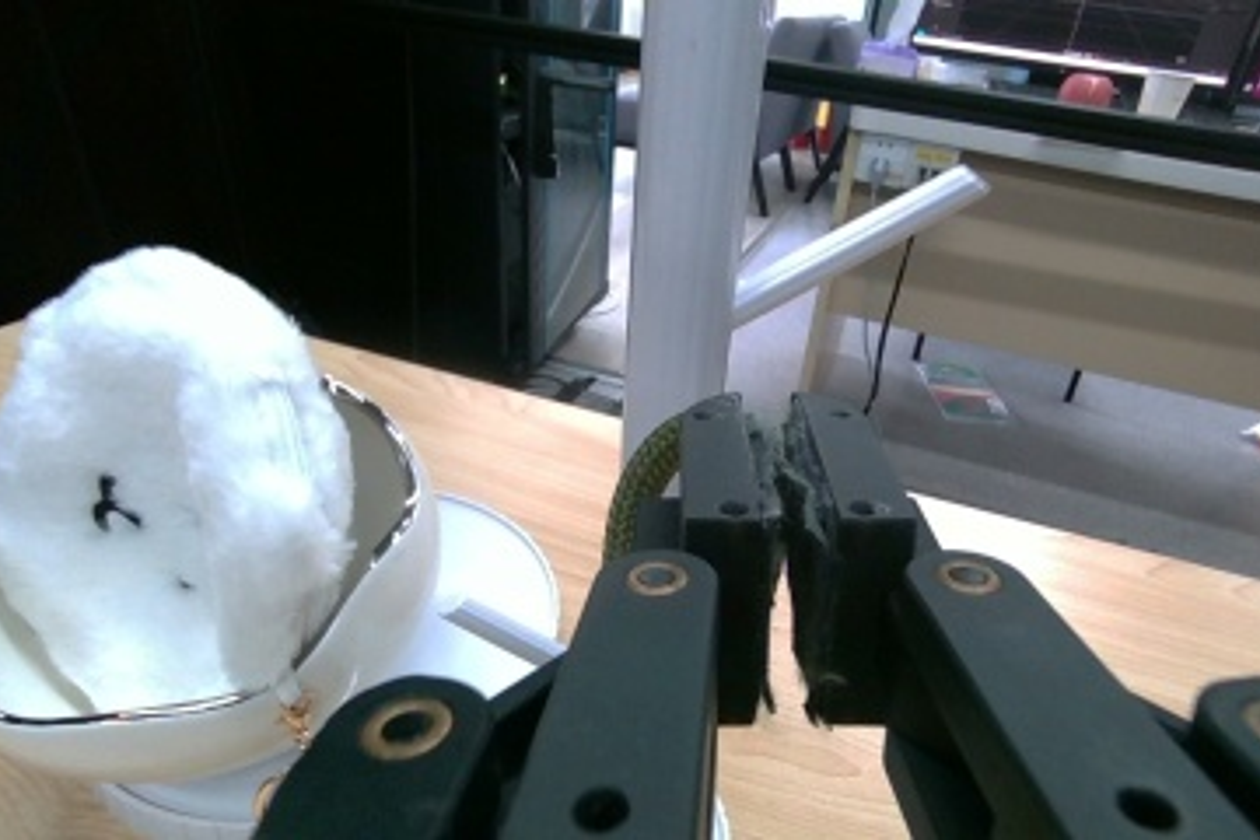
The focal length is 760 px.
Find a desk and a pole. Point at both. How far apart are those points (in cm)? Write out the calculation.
Desk: at (1191, 299), depth ≈ 130.9 cm
Pole: at (691, 194), depth ≈ 12.5 cm
Gap in the image plane ≈ 86.2 cm
Depth gap = 130.9 − 12.5 = 118.4 cm
Straight-line distance = √(gap in the image plane² + depth gap²) = √(86.2² + 118.4²) = 146.5 cm
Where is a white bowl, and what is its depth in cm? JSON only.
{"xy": [229, 719], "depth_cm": 19.7}
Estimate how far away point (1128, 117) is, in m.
0.88
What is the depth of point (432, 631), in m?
0.29
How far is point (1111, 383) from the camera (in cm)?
216.1
